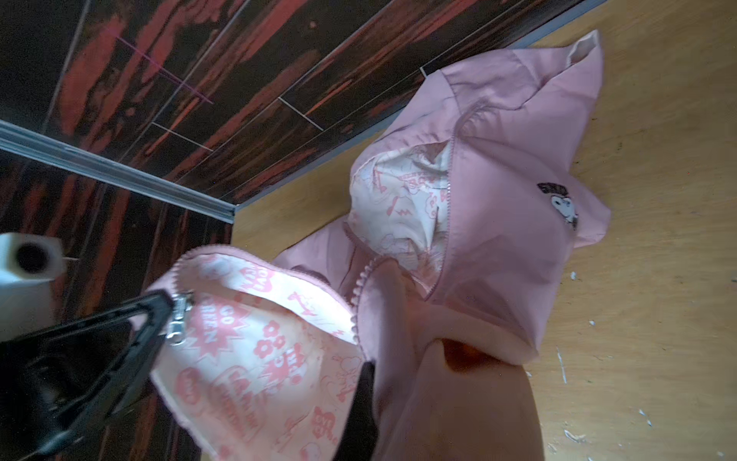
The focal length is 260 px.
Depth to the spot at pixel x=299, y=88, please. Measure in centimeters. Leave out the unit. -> 44.6
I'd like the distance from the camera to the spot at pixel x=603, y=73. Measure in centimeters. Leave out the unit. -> 31.0
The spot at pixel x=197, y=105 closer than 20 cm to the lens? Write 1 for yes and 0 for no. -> 0
